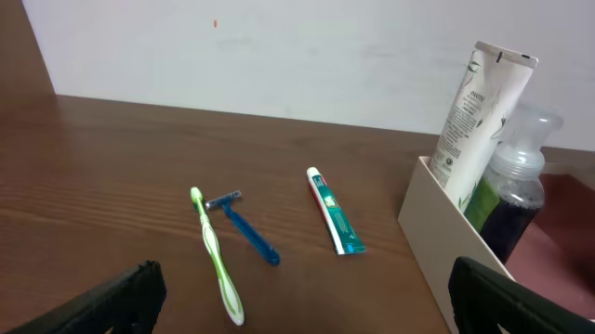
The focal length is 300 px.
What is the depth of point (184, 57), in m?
0.573
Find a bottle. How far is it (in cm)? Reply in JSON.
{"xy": [509, 199], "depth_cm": 26.8}
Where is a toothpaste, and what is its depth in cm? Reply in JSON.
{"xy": [348, 242], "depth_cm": 32.4}
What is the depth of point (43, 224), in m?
0.322
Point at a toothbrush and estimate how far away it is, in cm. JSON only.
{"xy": [230, 296], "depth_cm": 25.6}
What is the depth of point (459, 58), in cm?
53.3
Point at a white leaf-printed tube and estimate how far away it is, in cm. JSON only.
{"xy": [498, 70], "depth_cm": 24.6}
